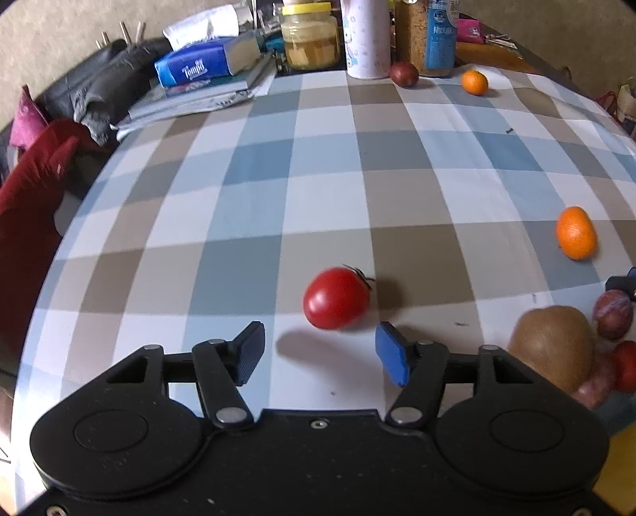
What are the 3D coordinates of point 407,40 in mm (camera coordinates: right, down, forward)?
(123, -311, 323)

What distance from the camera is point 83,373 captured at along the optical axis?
0.169 m

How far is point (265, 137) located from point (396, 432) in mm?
307

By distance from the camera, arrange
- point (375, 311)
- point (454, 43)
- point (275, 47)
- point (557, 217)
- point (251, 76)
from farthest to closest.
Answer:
point (275, 47)
point (251, 76)
point (454, 43)
point (557, 217)
point (375, 311)

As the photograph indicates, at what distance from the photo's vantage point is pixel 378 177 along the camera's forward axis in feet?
0.795

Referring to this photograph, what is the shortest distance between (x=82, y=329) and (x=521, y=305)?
346mm

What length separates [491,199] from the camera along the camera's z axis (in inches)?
8.51

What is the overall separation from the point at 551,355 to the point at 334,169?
21.9cm

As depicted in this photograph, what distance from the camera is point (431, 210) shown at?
0.708 feet

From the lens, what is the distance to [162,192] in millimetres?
272

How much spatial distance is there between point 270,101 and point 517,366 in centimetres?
39.4

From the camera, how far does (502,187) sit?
0.223 m

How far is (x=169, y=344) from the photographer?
0.587 feet

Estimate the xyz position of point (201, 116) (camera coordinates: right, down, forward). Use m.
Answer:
(-0.168, -0.201, 0.360)

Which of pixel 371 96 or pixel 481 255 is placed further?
pixel 371 96

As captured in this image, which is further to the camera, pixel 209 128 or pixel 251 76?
pixel 251 76

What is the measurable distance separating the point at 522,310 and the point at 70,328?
1.201ft

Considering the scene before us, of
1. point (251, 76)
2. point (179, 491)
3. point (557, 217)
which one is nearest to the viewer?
point (179, 491)

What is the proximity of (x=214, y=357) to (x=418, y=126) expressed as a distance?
0.296m

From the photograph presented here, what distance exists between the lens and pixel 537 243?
187 mm

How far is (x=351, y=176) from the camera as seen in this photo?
24.6 cm

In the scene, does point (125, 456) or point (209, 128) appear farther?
point (209, 128)

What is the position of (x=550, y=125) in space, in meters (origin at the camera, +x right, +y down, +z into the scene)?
(0.308, -0.179, 0.278)
